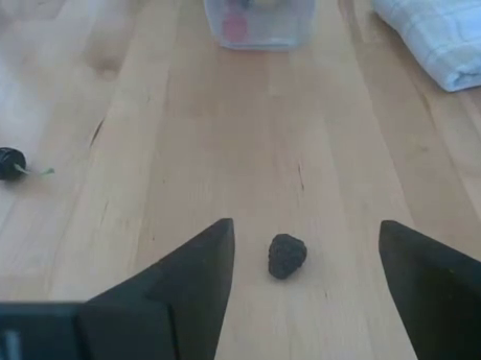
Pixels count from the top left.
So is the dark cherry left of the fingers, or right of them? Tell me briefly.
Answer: That's left.
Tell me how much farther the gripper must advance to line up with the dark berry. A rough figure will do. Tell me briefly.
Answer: 84 mm more.
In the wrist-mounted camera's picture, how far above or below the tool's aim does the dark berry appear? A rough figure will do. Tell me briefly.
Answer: Roughly 56 mm down.
